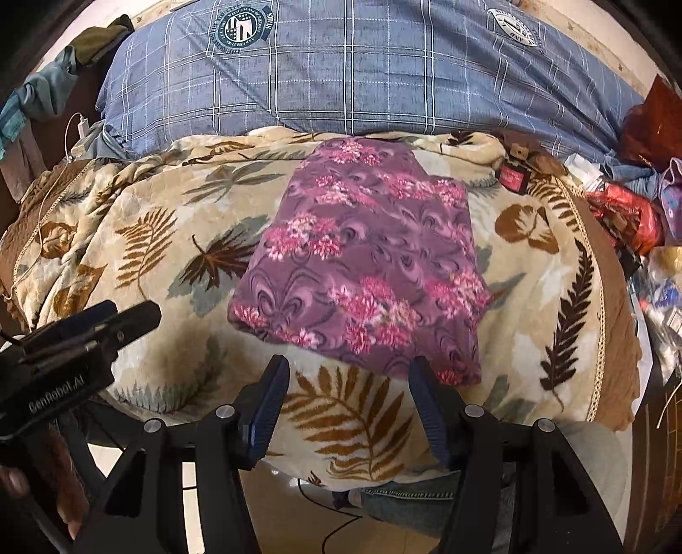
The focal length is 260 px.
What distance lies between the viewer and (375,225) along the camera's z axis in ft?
0.69

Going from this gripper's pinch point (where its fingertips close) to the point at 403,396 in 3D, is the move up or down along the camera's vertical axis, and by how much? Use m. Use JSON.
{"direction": "down", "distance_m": 0.056}

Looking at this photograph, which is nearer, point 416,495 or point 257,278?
point 257,278

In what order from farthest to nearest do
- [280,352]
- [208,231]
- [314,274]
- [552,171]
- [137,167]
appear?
[137,167]
[552,171]
[208,231]
[280,352]
[314,274]

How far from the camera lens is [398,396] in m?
0.21

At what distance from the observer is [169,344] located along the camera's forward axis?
0.740ft

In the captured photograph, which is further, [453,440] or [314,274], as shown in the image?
[314,274]

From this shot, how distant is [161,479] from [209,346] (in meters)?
0.20

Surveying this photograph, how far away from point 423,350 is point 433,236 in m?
0.11

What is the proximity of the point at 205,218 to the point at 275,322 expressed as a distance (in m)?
0.22

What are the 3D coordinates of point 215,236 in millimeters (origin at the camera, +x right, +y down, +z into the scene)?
(-160, -67, 291)

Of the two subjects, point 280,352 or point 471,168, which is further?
point 471,168

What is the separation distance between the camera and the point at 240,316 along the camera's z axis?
6.94 inches

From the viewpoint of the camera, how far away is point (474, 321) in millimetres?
198

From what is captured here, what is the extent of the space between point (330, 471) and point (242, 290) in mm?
192

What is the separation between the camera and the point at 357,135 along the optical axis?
1.463 feet

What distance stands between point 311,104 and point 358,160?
0.816ft

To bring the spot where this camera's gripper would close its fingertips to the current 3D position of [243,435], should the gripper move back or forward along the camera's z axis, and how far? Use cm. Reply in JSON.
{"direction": "back", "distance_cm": 6.0}

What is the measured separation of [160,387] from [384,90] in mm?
574

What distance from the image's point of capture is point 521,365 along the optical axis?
0.21 m

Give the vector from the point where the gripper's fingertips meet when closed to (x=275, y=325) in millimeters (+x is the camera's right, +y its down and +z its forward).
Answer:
(-50, -12, 48)

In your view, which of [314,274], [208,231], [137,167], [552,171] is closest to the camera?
[314,274]

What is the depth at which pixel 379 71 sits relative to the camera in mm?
363

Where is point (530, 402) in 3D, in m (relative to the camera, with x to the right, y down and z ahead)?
(0.181, 0.110, 0.193)

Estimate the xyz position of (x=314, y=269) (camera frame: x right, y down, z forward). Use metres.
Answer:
(-0.023, -0.015, 0.188)

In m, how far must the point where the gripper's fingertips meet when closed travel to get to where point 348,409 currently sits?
0.10

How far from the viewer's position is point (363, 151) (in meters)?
0.30
